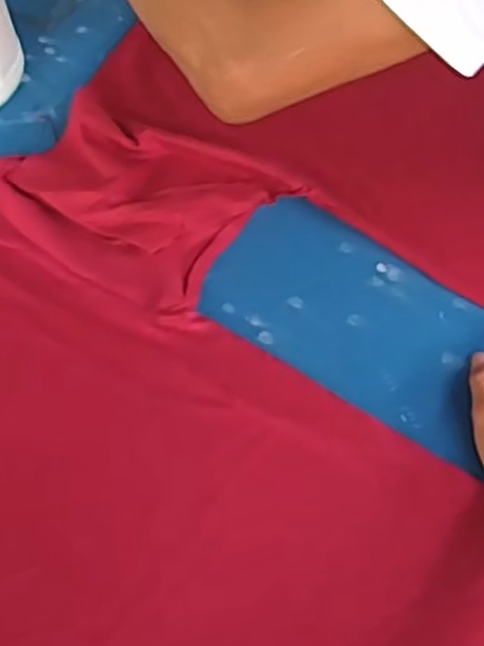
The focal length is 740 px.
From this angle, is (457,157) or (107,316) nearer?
(107,316)

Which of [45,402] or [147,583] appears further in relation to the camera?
[45,402]

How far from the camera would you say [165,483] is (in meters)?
0.560

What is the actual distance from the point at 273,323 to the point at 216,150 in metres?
0.186

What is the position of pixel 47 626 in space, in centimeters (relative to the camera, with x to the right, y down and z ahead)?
(-12.9, 19.8, 52.1)

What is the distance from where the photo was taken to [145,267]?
2.057 feet

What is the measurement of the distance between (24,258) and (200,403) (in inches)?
7.92

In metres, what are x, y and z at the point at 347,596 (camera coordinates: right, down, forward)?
(0.070, 0.178, 0.515)

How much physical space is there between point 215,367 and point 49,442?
136mm

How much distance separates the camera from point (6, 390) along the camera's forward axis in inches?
23.18

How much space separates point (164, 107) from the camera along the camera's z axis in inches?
28.16

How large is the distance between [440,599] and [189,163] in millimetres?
409

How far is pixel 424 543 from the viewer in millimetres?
525

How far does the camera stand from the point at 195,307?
617 millimetres

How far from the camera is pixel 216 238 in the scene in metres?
0.645

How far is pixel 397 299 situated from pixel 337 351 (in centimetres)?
7.2

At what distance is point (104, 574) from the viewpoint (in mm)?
534

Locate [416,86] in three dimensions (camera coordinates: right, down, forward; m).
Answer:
(0.171, -0.233, 0.701)

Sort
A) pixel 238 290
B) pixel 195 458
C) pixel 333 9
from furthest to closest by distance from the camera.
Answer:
pixel 238 290, pixel 195 458, pixel 333 9

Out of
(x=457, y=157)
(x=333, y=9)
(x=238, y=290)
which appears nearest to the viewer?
(x=333, y=9)

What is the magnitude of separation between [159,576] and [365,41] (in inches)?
14.91

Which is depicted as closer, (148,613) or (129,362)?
(148,613)

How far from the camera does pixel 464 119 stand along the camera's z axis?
693mm
